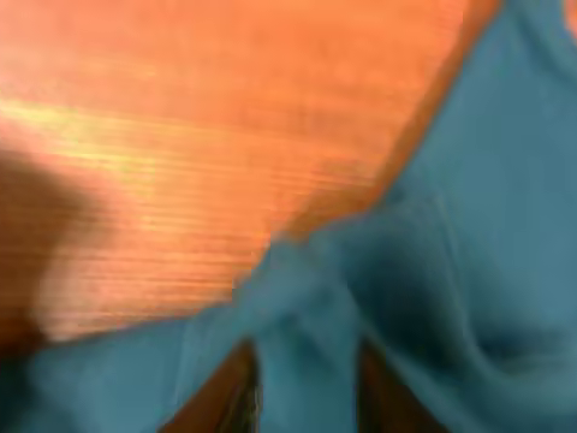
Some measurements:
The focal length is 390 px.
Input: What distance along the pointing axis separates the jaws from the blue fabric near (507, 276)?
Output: Around 7.9 centimeters to go.
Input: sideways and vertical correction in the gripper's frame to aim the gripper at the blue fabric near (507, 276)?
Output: Go 9.2 centimeters right and 3.1 centimeters down.
